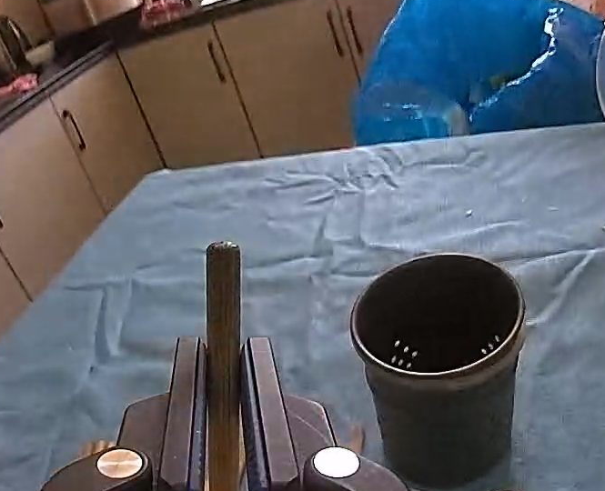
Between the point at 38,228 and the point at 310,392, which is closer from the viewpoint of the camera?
the point at 310,392

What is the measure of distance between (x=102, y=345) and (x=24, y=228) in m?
0.961

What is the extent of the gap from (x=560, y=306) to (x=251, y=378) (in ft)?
1.024

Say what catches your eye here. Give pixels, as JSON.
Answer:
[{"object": "dark perforated cup", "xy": [438, 370]}]

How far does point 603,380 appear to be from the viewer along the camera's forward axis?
0.979 feet

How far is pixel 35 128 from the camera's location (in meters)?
1.300

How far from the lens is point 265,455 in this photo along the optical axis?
8.6 centimetres

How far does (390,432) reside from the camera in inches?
10.68

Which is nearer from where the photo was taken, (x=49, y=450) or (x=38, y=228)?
(x=49, y=450)

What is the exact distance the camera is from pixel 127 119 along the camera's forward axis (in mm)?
1679

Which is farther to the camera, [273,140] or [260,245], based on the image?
[273,140]

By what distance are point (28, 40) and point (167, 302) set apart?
1.858 meters

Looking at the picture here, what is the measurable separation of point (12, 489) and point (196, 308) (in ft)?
0.694

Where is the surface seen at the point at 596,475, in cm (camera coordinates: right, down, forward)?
(16.1, 12.3, 25.1)

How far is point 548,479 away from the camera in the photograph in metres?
0.260

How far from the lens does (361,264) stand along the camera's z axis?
457 mm

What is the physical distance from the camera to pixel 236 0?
1.466 m

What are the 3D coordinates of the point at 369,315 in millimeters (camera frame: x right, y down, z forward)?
(33, 34, 272)
